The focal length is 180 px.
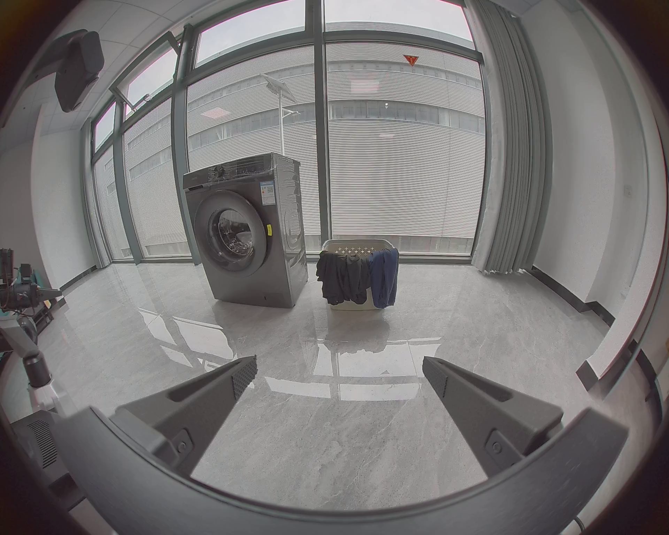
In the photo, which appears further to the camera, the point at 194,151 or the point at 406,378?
the point at 194,151

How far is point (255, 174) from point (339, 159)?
885mm

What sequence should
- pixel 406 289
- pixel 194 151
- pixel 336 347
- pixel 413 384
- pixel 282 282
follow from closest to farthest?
pixel 413 384 → pixel 336 347 → pixel 282 282 → pixel 406 289 → pixel 194 151

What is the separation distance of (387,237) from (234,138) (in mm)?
1682

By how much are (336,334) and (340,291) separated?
212 mm

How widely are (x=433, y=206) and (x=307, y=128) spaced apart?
126.2 cm

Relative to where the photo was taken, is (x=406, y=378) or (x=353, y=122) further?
(x=353, y=122)

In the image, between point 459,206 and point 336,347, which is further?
point 459,206

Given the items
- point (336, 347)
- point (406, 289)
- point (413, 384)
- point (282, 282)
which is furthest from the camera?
point (406, 289)

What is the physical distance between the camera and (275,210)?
79.3 centimetres

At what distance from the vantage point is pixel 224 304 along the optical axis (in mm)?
1086

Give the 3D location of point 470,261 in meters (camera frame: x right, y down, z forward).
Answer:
(1.333, -0.057, 1.526)

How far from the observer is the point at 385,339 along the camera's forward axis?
811 millimetres

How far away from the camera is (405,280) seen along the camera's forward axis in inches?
51.43

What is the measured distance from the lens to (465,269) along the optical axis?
1.436m

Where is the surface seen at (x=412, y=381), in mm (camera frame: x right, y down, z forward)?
(296, 440, 592)

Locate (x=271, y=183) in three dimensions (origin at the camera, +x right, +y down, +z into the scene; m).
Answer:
(-0.282, -0.372, 0.739)

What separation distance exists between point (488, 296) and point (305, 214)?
159.4cm

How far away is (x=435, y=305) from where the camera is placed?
1012 millimetres

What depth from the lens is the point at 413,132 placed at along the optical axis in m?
1.199

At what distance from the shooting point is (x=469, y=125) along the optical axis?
108.9 cm

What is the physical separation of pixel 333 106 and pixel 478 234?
1732mm

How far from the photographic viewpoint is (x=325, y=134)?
1.157 metres
